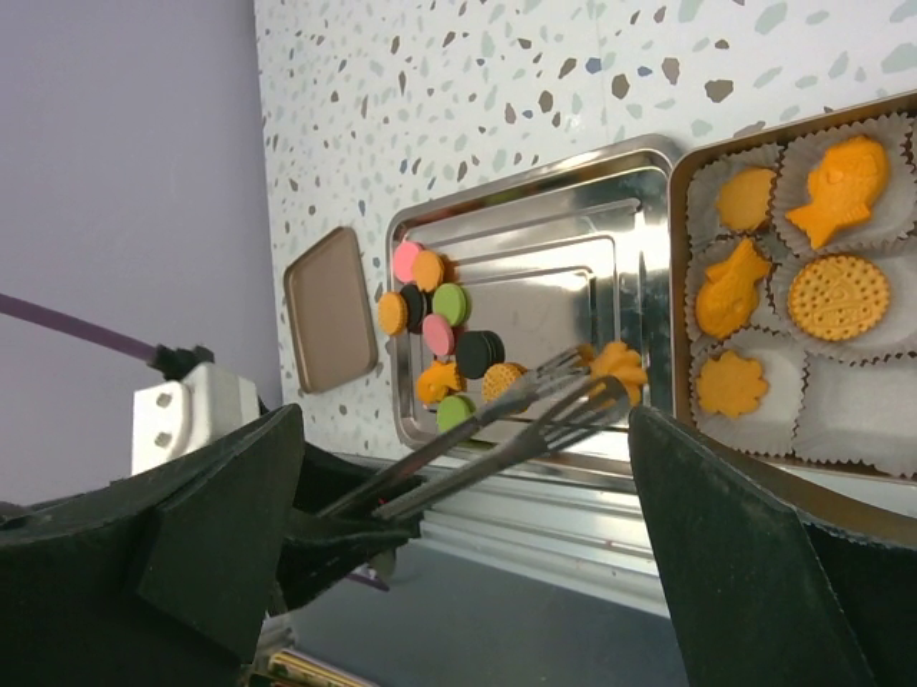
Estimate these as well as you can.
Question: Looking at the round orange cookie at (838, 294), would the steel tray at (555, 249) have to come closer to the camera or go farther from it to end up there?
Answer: closer

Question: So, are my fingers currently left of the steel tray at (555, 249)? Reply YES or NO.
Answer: YES

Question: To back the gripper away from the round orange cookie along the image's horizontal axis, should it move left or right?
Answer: left

